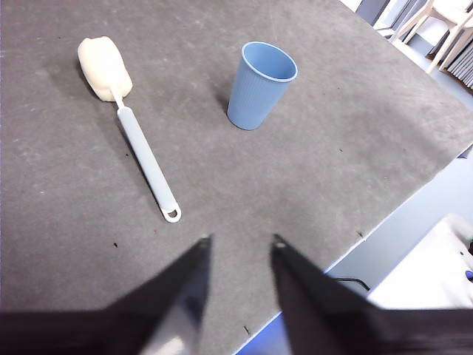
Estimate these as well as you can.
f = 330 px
Q: distance from camera to the handle at x=170, y=208 in centimetres? Leave out the unit.
A: 38.3
Q: Am I right that the cup at x=256, y=92 is wider than 10 cm?
A: No.
Q: What depth would a depth sensor at the camera report for the cup at x=256, y=92 in centimetres? Leave out the unit.
A: 45.4
